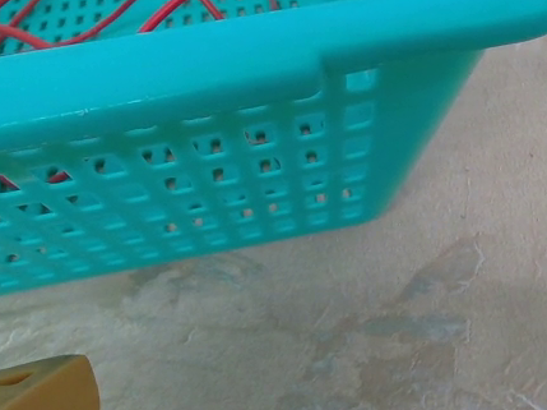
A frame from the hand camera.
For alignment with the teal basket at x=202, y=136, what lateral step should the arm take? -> left by 3.0 centimetres
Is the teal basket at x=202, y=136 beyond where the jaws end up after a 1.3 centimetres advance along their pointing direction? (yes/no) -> yes
